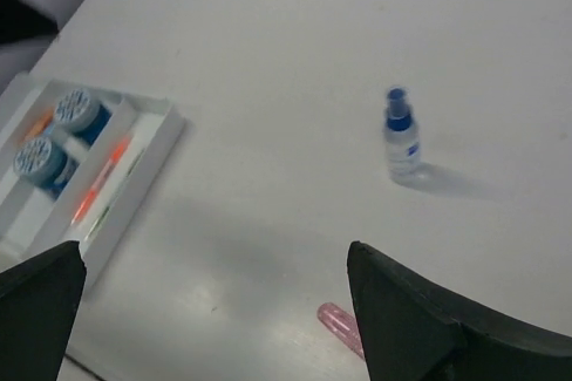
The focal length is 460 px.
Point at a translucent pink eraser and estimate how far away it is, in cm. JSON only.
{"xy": [340, 321], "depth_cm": 42.4}
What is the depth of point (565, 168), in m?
0.425
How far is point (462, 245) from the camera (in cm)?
42.5
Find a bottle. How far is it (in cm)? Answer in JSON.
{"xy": [400, 130], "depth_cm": 40.2}
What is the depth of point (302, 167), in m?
0.527
